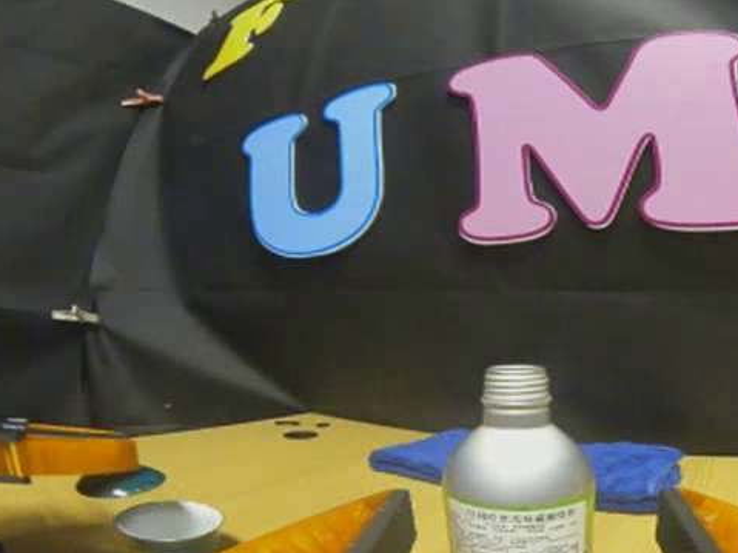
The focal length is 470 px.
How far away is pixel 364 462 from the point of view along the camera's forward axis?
565mm

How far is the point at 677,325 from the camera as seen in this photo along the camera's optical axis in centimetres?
43.0

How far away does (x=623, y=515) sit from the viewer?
1.040ft

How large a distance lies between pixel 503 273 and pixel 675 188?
245 millimetres

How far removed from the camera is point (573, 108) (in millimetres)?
492

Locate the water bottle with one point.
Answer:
(518, 522)

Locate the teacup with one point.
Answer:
(168, 527)

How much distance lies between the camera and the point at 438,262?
0.621m

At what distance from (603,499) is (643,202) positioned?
36.3 cm

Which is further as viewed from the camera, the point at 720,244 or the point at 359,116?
the point at 359,116

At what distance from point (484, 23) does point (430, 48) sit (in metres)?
0.086

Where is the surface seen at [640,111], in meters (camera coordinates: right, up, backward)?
(0.286, 0.232, -0.440)

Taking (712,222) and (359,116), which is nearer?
(712,222)

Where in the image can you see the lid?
(120, 482)

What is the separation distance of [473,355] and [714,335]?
31.1 centimetres

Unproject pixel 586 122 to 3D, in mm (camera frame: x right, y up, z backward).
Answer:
(236, 218, -483)

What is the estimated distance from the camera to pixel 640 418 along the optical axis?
463mm

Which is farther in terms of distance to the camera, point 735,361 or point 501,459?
point 735,361

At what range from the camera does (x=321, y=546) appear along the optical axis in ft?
0.338

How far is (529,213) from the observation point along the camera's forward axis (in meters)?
0.536
